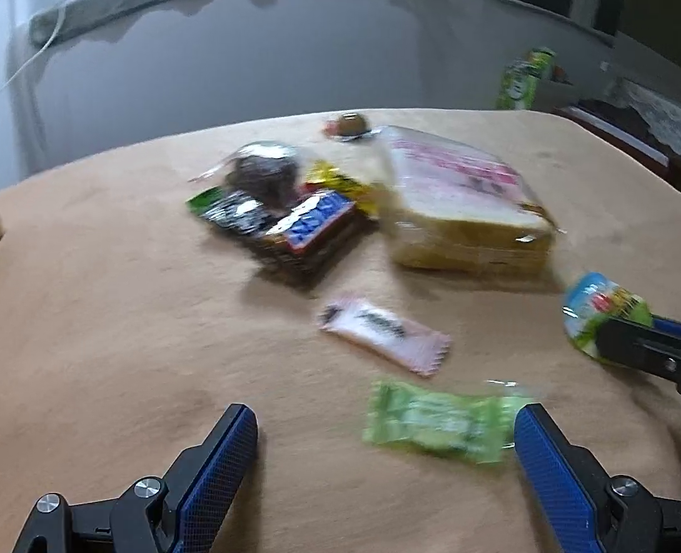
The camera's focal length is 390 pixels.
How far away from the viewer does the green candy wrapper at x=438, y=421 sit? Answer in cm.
Its depth is about 12.1 centimetres.
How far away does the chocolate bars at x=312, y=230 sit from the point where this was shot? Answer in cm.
About 17.7 centimetres.
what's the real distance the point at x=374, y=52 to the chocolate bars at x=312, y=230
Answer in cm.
Roughly 71.0 centimetres.
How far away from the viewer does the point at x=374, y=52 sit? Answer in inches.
Around 28.2 inches.
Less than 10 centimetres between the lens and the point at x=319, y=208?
No
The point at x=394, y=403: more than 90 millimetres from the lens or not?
Yes
